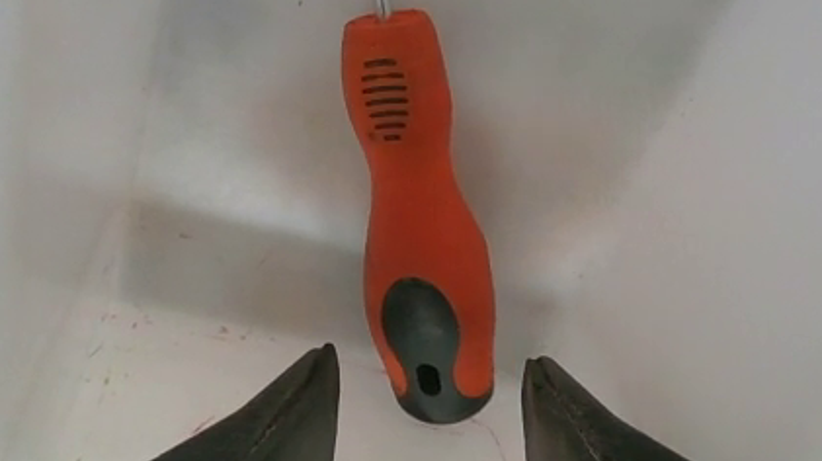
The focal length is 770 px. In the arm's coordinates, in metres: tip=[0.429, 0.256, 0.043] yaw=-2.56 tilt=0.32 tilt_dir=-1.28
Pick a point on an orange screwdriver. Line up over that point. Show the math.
Orange screwdriver: at (414, 225)
Going straight down, the gripper lands at: (428, 368)
Offset right in the image ≈ -0.003 m
Offset up in the image ≈ 0.028 m
Image right, in the arm's axes = (cos(yaw), sin(yaw)) = (cos(-2.56), sin(-2.56)) = (-0.836, -0.549)
Image up, in the arm's axes = (-sin(yaw), cos(yaw)) = (0.549, -0.836)
Move = offset right * image right + offset up * image up = -0.003 * (-0.836, -0.549) + 0.028 * (0.549, -0.836) = (0.018, -0.022) m
Goal = tip + move = (0.429, 0.256) + (0.018, -0.022) = (0.447, 0.234) m
Length of the move = sqrt(0.018^2 + (-0.022)^2) = 0.028 m
Lined up before moving (within 0.02 m)? 0.028 >= 0.02, so no
